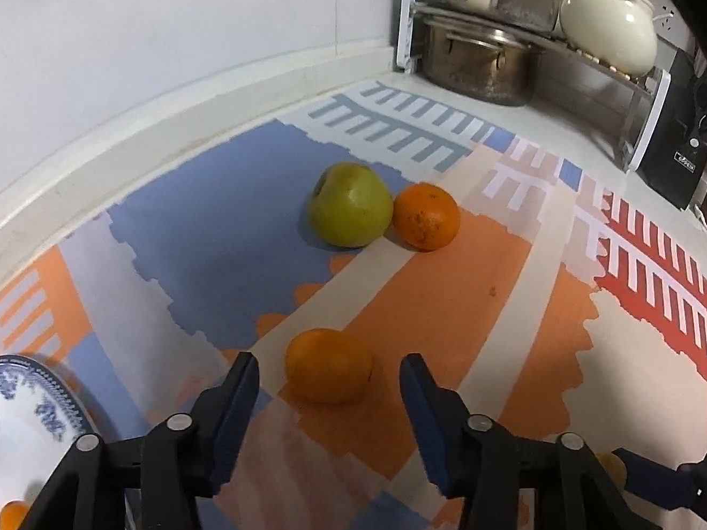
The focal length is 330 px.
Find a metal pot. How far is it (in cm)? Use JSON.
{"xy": [480, 60], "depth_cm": 34.2}
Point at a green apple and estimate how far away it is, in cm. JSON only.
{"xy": [350, 205], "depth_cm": 16.4}
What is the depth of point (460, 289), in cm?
17.3
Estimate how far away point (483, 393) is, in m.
0.134
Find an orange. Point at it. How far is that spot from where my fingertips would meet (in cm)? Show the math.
Where the fingertips would meet: pixel (327, 362), depth ≈ 13.1 cm
Orange: pixel (329, 365), depth ≈ 12.1 cm
Forward = object depth − fingertip depth = 12.1 − 13.1 = -1.0 cm
Right of the fingertips ≈ 0.0 cm
Down from the fingertips ≈ -0.1 cm
Distance = √(forward² + right² + down²) = √((-1.0)² + 0.0² + (-0.1)²) = 1.0 cm
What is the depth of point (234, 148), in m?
0.272
